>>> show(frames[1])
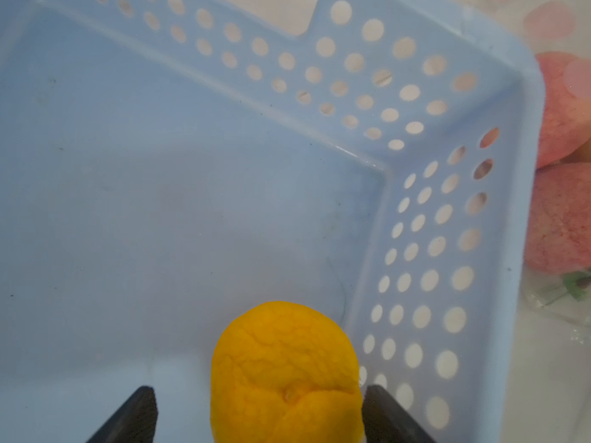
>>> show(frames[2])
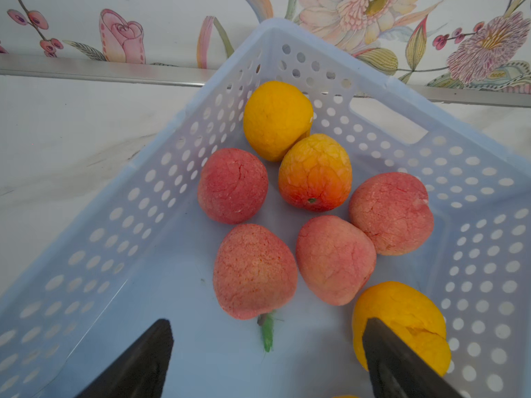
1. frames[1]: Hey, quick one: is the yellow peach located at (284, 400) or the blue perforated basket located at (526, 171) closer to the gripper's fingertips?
yellow peach
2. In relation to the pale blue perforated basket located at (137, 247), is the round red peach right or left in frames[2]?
right
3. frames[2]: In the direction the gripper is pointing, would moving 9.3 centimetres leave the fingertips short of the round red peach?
no
